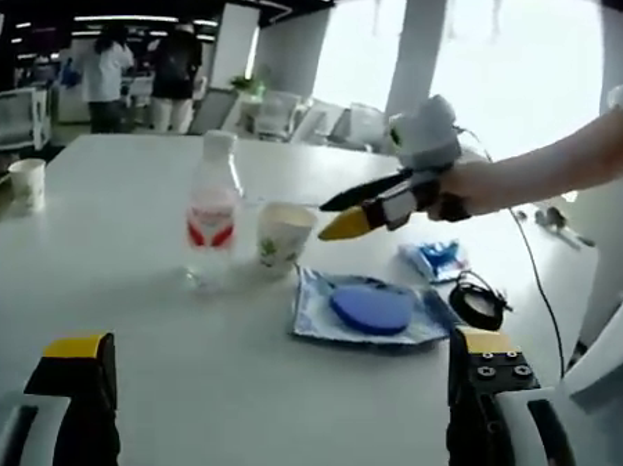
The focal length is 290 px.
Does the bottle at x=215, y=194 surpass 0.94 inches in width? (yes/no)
Yes
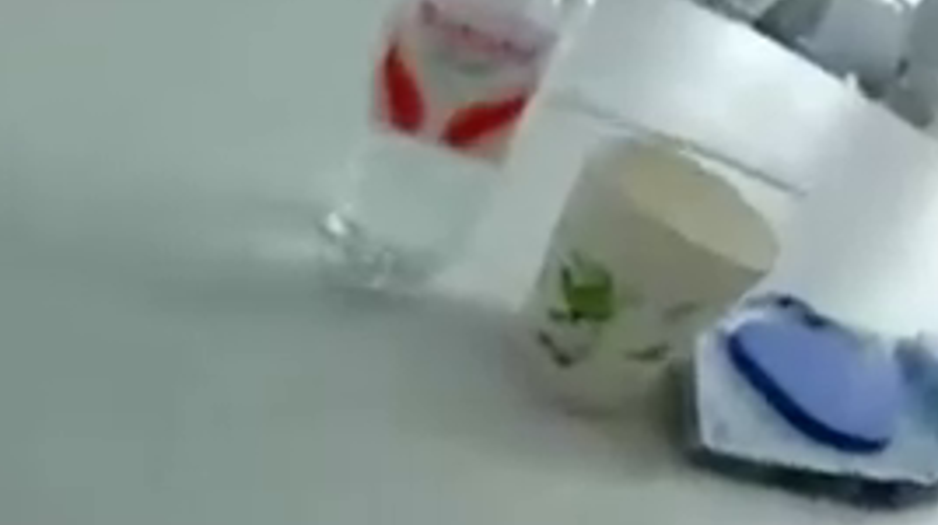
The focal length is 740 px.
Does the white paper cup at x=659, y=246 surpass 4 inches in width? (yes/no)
No
